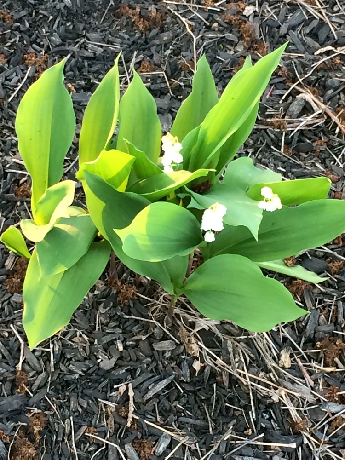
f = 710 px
How wide does the plant stem @ (171, 309) measure? Measure in mm. No need to be exact.
6
Which has the lower depth value, the plant stem @ (171, 309) or the flower cluster @ (170, 152)?
flower cluster
Give your best guess for how wide the broad green leaf @ (46, 129) is. Measure in mm. No need to be exact.
55
